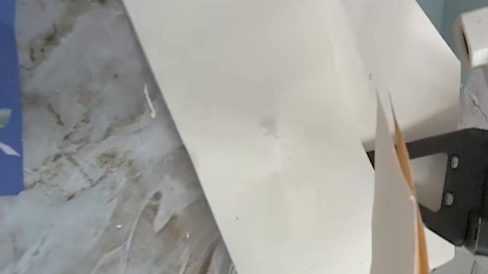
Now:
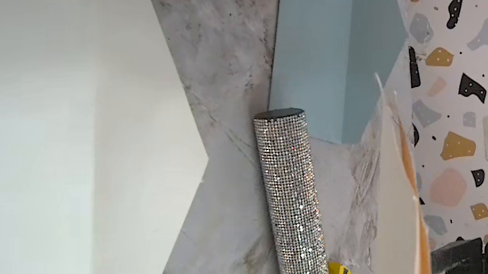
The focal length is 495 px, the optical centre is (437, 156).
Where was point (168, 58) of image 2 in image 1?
hidden
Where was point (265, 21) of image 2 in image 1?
hidden
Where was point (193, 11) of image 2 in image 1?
out of view
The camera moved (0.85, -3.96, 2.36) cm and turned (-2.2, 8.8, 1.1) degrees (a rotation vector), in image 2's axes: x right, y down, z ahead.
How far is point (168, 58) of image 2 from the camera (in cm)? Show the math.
Match in image 1: hidden, so can't triangulate
Estimated depth ≈ 30.7 cm
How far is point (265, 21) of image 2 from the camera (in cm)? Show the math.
Match in image 1: hidden, so can't triangulate
Estimated depth ≈ 38.7 cm
